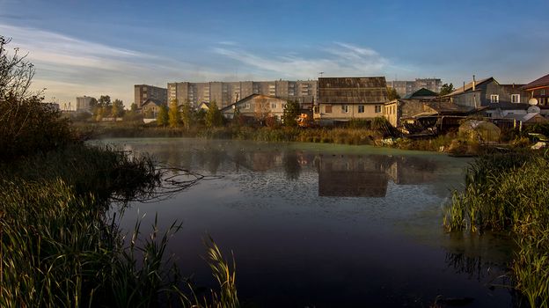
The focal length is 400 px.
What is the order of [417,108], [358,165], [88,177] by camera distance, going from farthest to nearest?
[417,108]
[358,165]
[88,177]

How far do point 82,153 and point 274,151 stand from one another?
46.8 ft

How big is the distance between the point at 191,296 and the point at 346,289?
205 centimetres

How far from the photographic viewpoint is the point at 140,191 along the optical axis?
1272 cm

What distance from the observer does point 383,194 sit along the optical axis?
39.0 ft

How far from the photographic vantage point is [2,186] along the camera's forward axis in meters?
7.85

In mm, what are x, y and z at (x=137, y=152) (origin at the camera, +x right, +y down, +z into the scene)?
(-8460, -82, 24734)

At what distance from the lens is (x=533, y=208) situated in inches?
266

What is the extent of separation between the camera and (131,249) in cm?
478

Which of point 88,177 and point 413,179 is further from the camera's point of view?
point 413,179

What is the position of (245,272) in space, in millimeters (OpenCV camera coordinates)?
(-437, 1757, 5938)

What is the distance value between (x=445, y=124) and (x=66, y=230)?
93.2 feet

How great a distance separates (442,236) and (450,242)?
1.16ft

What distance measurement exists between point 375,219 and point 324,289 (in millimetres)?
3942

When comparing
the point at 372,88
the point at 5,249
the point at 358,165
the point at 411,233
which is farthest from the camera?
the point at 372,88

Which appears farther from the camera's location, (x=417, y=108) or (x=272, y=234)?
(x=417, y=108)

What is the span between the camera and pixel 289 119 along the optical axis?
1608 inches

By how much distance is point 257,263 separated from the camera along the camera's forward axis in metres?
6.31

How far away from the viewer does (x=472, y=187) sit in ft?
28.1

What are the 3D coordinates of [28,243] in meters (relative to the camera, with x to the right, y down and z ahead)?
(-3.01, 1.09, 4.90)

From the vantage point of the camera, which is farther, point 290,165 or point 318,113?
point 318,113

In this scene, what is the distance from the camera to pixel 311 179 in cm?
1452

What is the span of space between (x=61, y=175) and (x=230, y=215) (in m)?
4.15
